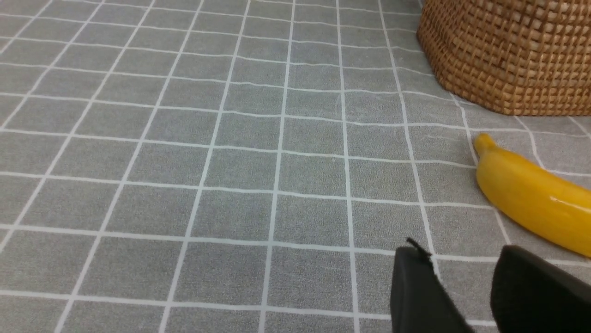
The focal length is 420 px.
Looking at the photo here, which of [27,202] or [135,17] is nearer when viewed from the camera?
[27,202]

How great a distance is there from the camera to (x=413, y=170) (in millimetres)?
285

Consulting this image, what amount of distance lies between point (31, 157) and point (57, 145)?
0.055ft

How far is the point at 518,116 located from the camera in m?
0.338

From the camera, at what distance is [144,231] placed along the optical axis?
234 mm

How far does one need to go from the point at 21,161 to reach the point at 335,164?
0.201 metres

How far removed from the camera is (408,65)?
15.05 inches

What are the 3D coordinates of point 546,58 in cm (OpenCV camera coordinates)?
(18.1, -8.3, 30.4)

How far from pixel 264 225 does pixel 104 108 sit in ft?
0.517

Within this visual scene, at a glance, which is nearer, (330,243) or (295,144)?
(330,243)

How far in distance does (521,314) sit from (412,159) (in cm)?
19.5

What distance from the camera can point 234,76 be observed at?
0.351 metres

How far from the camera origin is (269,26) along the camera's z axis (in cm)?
41.7

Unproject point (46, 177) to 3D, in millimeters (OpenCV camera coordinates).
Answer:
(-153, 3, 256)

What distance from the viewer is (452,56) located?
0.340 metres

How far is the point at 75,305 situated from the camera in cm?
20.1

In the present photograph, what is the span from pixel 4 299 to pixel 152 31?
0.270 metres

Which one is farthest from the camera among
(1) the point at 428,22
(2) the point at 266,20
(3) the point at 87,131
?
(2) the point at 266,20

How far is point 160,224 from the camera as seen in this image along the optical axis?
23.8cm

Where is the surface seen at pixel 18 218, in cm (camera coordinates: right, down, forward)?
(-15.6, 2.6, 23.3)

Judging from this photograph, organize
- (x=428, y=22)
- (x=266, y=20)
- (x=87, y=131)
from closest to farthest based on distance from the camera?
(x=87, y=131), (x=428, y=22), (x=266, y=20)

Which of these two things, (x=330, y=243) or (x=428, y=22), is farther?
(x=428, y=22)

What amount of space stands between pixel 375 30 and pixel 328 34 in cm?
5.0
